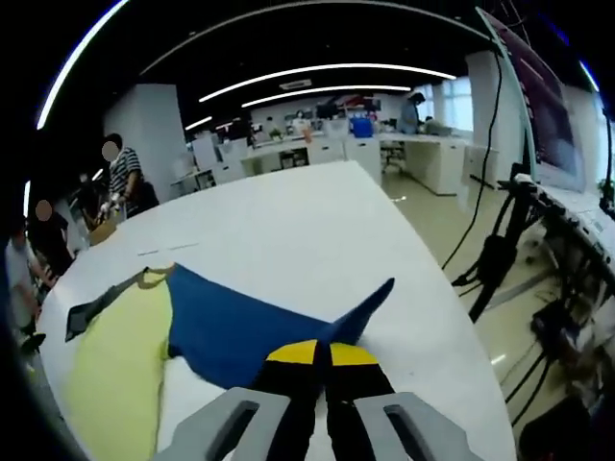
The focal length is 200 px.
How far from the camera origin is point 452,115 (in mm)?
2937

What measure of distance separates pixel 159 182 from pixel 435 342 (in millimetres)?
3035

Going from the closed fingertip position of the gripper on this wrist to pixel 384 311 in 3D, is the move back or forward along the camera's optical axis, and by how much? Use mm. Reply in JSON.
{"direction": "forward", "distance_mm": 86}

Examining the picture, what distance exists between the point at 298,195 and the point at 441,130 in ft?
10.973

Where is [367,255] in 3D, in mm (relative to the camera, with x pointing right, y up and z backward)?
(75, -14, -299)

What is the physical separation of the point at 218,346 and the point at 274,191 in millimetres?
520

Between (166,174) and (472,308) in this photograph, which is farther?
(166,174)

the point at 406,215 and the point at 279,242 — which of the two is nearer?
the point at 279,242

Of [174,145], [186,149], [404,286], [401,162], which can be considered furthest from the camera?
[401,162]

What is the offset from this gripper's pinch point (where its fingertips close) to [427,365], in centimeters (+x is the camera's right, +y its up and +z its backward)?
(9.3, -5.8, -2.3)

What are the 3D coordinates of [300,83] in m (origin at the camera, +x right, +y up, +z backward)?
(-0.427, 4.085, -3.869)

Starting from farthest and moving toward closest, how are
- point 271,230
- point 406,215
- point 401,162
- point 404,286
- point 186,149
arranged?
point 401,162 → point 186,149 → point 406,215 → point 271,230 → point 404,286

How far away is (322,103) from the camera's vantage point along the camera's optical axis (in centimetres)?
423.9

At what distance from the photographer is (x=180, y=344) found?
0.188 metres

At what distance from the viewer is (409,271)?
10.15 inches

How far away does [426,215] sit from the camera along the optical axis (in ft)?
6.232

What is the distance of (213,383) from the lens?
15.8 cm

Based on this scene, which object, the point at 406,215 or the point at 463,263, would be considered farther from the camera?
the point at 406,215

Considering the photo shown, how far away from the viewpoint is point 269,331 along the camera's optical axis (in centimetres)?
20.7

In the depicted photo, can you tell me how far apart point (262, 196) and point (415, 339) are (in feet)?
1.841

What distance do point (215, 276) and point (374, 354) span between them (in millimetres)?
270

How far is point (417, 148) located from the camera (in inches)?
95.59

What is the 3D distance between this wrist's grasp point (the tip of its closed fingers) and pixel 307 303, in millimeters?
118

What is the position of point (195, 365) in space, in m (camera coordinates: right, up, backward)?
(-0.134, -0.131, -0.168)

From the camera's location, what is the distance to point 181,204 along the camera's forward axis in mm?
779

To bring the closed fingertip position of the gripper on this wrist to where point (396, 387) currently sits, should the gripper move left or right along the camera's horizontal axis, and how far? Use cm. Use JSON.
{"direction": "right", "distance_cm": 5.9}

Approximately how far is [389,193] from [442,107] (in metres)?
3.133
